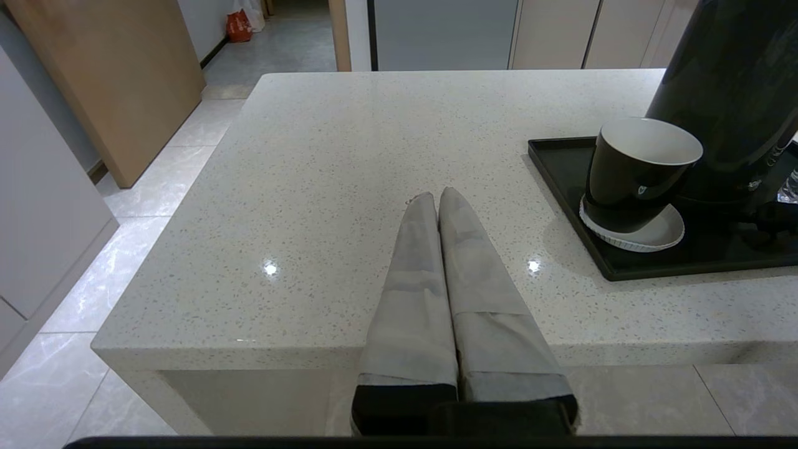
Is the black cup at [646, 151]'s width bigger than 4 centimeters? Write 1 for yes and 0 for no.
1

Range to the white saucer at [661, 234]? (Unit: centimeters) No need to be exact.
42 centimeters

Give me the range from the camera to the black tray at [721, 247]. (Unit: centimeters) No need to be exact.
41 centimeters

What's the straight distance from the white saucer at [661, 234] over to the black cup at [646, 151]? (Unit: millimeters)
90 millimeters

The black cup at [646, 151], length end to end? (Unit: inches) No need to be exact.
5 inches

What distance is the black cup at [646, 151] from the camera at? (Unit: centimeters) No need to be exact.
40 centimeters

